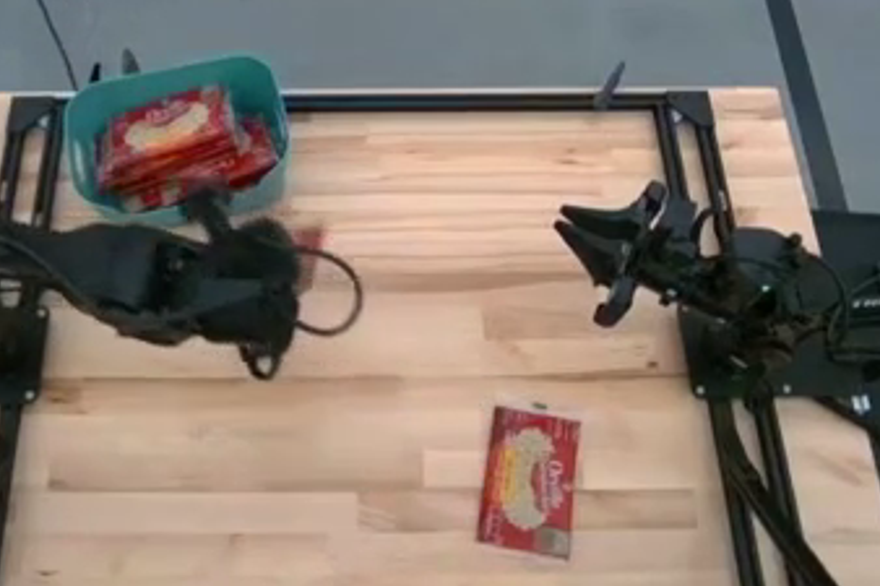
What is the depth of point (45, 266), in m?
0.63
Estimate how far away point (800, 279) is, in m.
0.85
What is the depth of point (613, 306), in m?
0.82
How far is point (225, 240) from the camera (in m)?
0.79
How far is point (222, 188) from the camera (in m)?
0.77
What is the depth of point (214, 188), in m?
0.76
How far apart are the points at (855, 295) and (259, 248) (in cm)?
60.1
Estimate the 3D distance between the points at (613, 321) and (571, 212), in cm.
13.2
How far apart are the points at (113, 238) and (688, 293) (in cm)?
57.5
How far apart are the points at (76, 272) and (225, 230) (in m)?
0.18
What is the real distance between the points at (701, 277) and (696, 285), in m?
0.009
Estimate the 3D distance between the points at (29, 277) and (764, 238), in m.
0.66
